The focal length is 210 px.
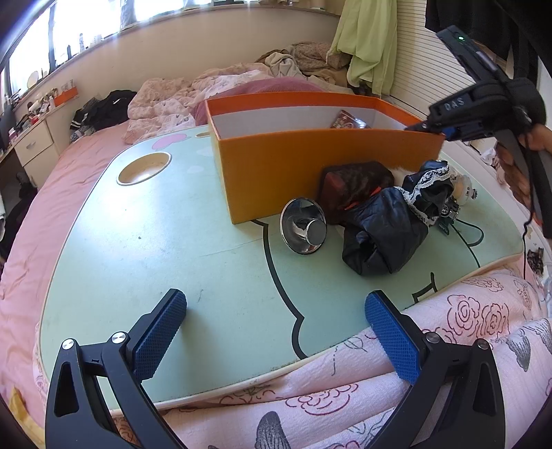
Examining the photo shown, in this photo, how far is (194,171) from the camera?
8.30 inches

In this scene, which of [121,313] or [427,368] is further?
[121,313]

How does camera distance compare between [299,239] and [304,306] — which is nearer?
[304,306]

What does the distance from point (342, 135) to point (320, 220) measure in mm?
60

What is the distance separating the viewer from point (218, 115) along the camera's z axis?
0.208 metres

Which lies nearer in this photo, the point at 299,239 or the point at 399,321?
the point at 399,321

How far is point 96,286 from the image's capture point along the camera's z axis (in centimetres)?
11.4

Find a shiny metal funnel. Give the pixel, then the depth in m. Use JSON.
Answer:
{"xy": [304, 227], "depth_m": 0.136}

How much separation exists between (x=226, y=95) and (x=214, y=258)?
429 millimetres

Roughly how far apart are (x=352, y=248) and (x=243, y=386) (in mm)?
96

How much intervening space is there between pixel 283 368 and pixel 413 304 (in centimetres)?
9.1

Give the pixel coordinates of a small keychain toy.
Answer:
[459, 197]

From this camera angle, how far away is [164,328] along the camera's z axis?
0.263ft

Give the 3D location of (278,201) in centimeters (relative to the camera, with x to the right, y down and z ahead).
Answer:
(0.3, -2.2, 15.4)

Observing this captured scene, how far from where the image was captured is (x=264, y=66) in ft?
3.169

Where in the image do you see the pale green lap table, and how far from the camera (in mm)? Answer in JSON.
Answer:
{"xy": [155, 241], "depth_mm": 144}

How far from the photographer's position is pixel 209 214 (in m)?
0.164

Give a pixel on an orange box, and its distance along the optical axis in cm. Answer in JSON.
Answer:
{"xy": [310, 165], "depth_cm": 13.9}

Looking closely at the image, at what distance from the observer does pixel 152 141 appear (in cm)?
28.9

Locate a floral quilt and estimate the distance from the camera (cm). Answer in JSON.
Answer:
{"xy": [368, 377], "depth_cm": 7.7}

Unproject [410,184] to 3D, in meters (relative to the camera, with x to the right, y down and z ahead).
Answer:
(0.084, -0.029, 0.109)

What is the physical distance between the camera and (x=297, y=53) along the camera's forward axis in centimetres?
95.8

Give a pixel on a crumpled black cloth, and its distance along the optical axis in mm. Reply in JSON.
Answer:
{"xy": [386, 235], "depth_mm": 104}
